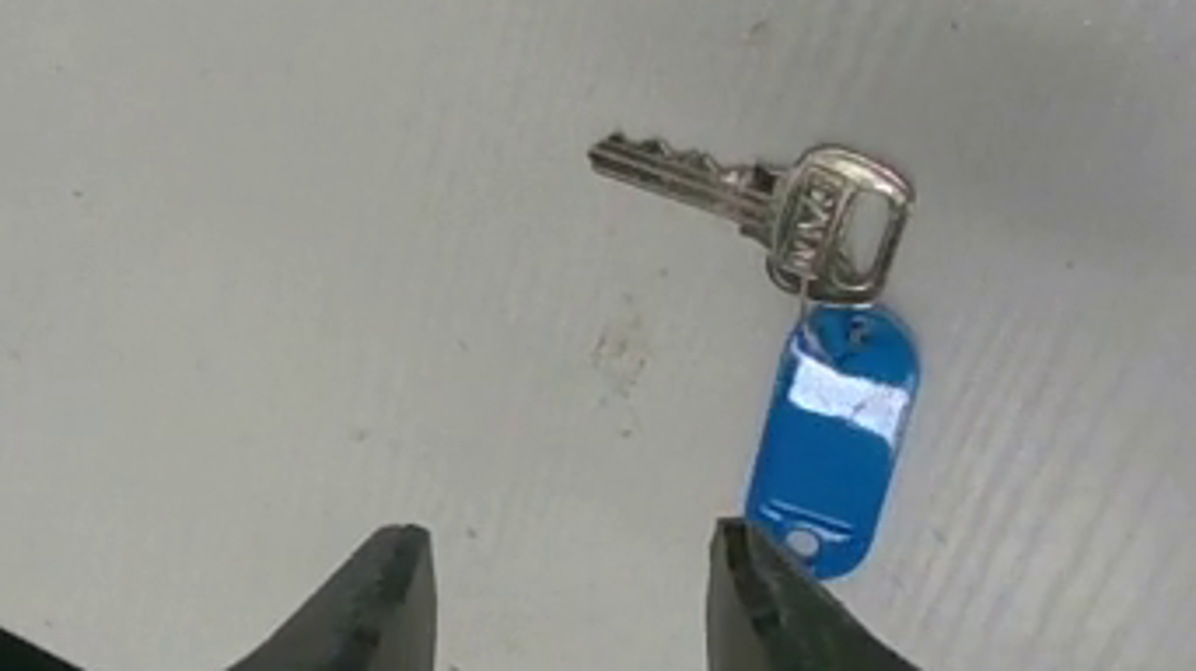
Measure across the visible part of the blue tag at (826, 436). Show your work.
Physical size ≈ 2.1 cm
Opposite edges: (768, 421), (893, 455)
Size in pixels = √((893 − 768)² + (455 − 421)²) = 130 px
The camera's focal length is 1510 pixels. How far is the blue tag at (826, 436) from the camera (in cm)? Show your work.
Depth = focal length × physical size / size in pixels = 1510 × 2.1 / 130 = 24.4 cm
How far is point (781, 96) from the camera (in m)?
0.24
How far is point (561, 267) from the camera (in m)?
0.26
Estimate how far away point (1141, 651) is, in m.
0.24
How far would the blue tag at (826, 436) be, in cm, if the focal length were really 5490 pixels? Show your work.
Depth = focal length × physical size / size in pixels = 5490 × 2.1 / 130 = 88.7 cm
